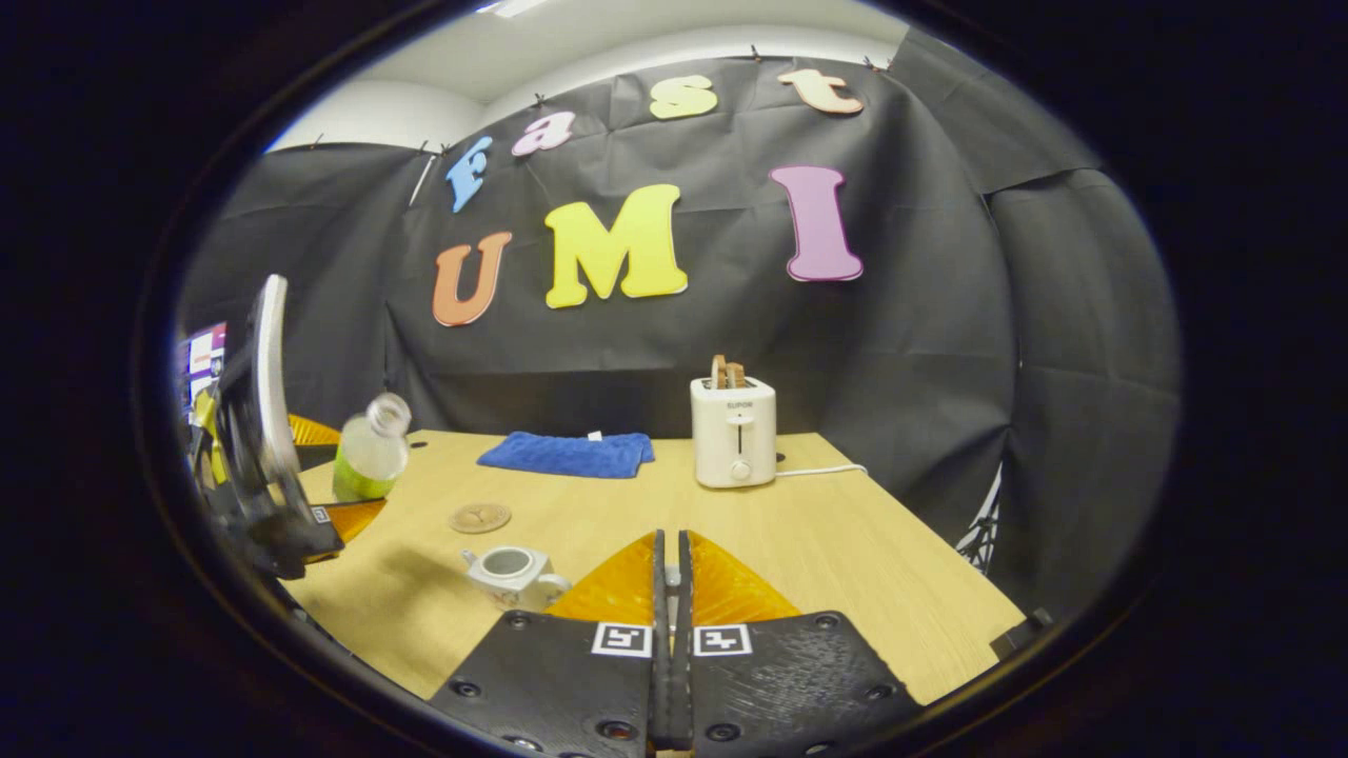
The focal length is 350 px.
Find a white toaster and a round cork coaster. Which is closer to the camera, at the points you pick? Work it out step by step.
White toaster: at (732, 412), depth: about 48.7 cm
Round cork coaster: at (484, 517), depth: about 42.1 cm
Depths: 42.1 < 48.7
Closer: round cork coaster
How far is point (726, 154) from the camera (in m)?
0.593
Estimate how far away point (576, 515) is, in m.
0.452
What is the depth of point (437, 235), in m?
0.888
